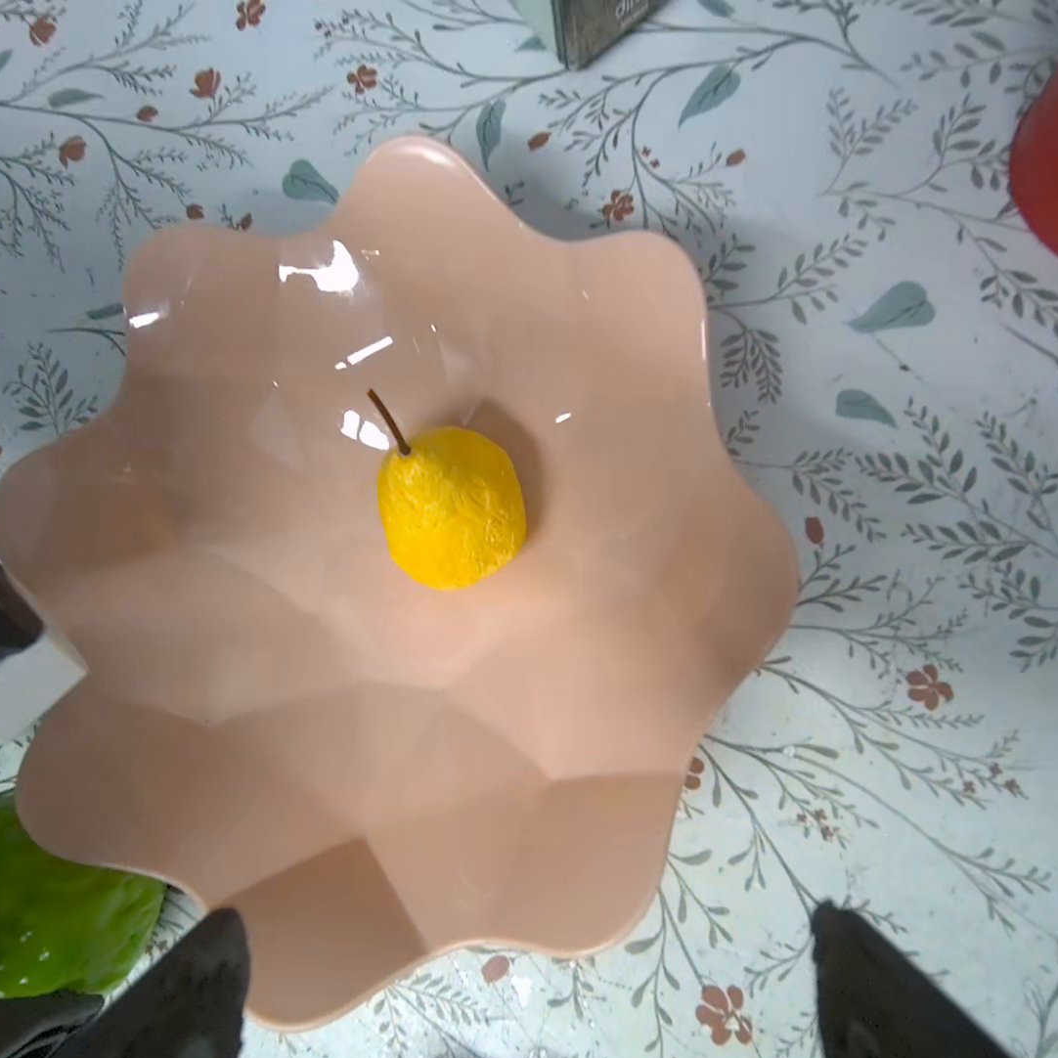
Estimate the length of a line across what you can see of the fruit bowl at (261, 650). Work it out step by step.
Real size ≈ 23.6 cm
Edge pixels: (68, 435), (698, 746)
Size in the image = √((698 − 68)² + (746 − 435)²) = 703 px
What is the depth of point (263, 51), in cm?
31.7
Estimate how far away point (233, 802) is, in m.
0.229
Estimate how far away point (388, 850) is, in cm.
21.8
